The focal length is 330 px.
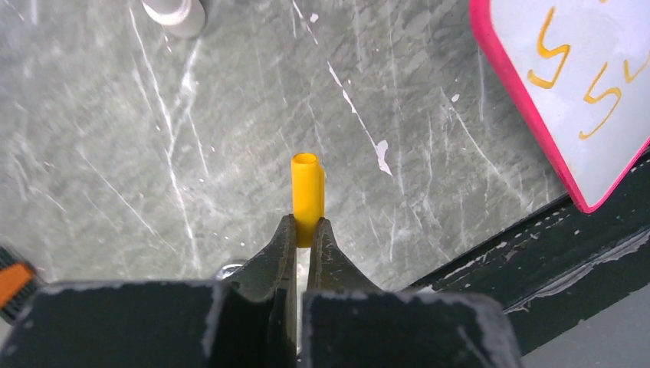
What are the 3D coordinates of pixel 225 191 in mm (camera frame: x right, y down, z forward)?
(-88, 5, 297)

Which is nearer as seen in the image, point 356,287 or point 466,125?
point 356,287

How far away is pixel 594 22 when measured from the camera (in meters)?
0.166

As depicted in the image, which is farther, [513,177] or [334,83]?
[513,177]

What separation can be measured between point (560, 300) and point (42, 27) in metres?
0.528

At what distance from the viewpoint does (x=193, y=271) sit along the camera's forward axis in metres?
0.305

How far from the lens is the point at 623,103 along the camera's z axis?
0.736ft

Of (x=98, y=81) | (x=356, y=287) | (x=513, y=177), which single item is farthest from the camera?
(x=513, y=177)

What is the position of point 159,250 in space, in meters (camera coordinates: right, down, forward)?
(-0.150, 0.059, 0.301)

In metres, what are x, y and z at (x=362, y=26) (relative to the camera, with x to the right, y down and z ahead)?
(0.033, -0.137, 0.283)

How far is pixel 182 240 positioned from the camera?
301 millimetres

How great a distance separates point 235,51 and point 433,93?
0.579ft

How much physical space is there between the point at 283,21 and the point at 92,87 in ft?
0.565

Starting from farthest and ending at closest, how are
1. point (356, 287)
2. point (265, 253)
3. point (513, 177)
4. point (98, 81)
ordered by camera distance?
point (513, 177) → point (98, 81) → point (265, 253) → point (356, 287)

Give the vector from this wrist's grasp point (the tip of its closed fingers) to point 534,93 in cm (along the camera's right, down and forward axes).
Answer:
(11.3, -6.5, 1.7)

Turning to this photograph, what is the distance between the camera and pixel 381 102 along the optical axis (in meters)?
0.293

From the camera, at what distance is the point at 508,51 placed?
0.143m

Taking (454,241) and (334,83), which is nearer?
(334,83)

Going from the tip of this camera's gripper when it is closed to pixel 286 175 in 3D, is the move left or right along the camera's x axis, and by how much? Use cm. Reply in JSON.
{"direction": "left", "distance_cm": 2.8}

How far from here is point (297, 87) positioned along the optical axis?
28.7cm

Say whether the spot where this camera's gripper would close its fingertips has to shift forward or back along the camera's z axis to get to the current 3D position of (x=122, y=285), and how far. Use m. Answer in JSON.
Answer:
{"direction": "back", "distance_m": 0.115}

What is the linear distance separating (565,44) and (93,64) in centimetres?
33.5

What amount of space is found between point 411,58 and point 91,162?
29.4 cm

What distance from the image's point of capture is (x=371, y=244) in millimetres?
311

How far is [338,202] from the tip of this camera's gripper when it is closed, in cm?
15.6

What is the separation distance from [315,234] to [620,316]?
385 mm

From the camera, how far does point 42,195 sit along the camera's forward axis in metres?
0.288
